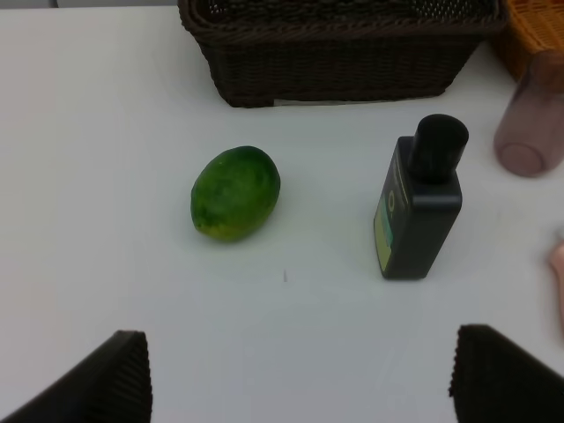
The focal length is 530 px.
If grasping right here misses the cup, was the gripper too far to the left or right in the camera view?
=> left
In a mirrored copy of the camera image, which side of the fruit seen at [235, 193] would the cup appear on: right or left?
=> left
Plotting raw top-origin pixel (x, y) centers on a standard y-up chart, which point sits nearer the chart's bottom, the cup or the fruit seen at [235, 193]?
=> the cup
